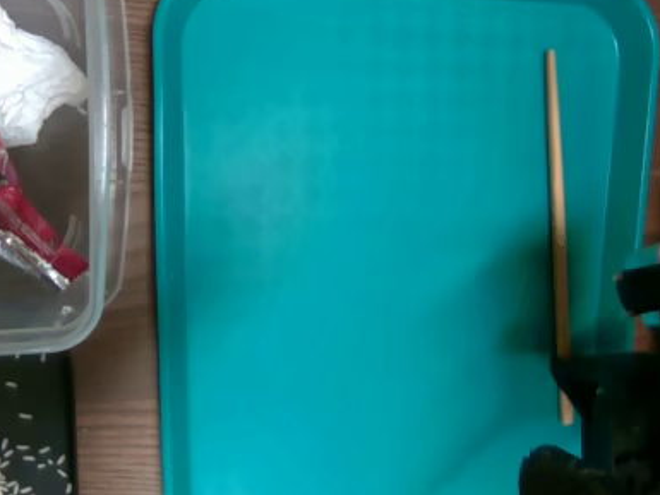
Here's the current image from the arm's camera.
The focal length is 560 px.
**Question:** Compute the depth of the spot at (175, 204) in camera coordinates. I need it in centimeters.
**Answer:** around 29.7 cm

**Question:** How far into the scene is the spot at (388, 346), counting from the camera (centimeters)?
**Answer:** around 34.8 cm

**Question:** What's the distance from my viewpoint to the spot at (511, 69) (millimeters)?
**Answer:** around 354 mm

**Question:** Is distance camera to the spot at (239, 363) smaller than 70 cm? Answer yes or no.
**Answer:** yes

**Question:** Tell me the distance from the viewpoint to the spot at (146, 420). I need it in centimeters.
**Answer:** around 30.9 cm

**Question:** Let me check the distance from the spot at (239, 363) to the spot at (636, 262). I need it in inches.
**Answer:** around 8.3 in

